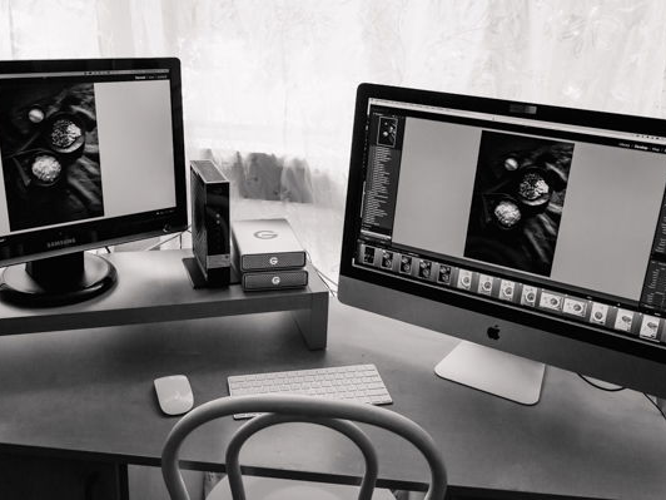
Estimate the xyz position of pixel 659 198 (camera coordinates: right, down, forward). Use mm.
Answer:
(523, -82, 1125)

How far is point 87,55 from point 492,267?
3.72 ft

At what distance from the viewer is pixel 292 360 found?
139 centimetres

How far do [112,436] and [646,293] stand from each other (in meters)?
0.92

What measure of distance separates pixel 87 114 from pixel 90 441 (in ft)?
1.97

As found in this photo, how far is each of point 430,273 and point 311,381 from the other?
307mm

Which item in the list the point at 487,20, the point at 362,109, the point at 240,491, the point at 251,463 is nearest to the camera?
the point at 240,491

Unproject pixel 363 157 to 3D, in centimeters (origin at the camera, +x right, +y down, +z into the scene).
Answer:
(6, -18, 133)

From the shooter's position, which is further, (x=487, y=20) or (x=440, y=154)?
(x=487, y=20)

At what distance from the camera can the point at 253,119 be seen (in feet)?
5.69

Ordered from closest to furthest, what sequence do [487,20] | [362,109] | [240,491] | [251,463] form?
[240,491]
[251,463]
[362,109]
[487,20]

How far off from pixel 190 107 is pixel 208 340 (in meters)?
0.63

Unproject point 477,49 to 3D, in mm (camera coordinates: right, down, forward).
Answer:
(325, -451, 1565)

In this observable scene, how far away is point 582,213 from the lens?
1.18 m

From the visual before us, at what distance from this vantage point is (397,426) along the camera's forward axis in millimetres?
837

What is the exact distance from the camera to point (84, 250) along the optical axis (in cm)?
137

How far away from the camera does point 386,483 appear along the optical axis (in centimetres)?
107

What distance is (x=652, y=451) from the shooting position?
1188 millimetres

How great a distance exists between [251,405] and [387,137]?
2.10ft

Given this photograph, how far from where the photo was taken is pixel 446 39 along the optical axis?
1.57 meters

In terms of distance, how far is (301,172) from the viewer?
5.76ft

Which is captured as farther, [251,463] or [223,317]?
[223,317]

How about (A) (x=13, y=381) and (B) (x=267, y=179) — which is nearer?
(A) (x=13, y=381)
